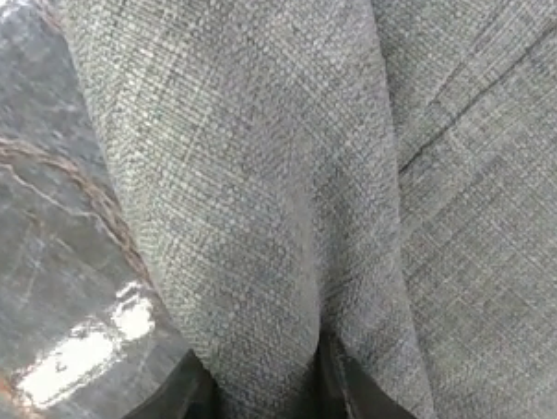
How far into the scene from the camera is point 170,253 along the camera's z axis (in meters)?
0.12

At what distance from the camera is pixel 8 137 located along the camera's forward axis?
0.469 feet

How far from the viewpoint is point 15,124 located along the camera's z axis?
0.14 meters

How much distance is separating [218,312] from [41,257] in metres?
0.05

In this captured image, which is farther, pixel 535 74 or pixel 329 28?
pixel 535 74

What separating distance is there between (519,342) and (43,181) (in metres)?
0.10

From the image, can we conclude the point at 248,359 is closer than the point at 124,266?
Yes

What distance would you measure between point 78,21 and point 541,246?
0.329 ft

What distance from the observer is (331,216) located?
0.13 metres

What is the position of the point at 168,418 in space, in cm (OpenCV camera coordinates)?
(-1.5, 2.9, 9.8)

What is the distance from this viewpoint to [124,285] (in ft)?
0.49

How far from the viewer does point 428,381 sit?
15.6 centimetres

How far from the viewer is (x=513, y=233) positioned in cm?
14.9

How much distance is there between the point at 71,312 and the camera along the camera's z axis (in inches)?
5.96

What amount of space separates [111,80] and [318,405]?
67mm

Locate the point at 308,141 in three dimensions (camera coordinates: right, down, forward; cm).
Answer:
(0.5, -1.1, 12.2)

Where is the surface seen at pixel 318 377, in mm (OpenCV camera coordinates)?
(7, 30, 128)

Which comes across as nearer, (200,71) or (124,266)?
(200,71)

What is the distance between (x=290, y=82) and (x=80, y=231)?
5.7 cm

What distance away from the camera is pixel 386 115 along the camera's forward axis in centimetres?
13.0
